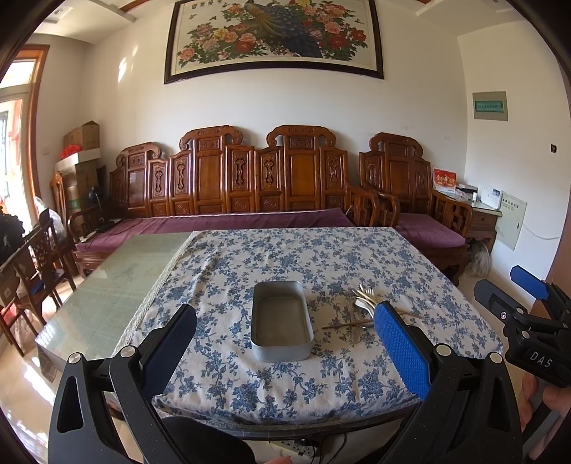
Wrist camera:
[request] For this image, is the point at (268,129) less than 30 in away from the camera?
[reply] No
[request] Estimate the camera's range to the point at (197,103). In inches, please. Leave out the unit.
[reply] 54.9
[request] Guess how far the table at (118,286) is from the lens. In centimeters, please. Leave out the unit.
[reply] 58.5
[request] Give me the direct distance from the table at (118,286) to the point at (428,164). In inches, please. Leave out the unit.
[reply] 88.1
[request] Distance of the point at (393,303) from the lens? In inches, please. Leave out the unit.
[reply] 21.2
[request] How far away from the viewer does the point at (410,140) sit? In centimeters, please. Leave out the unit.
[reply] 149.4
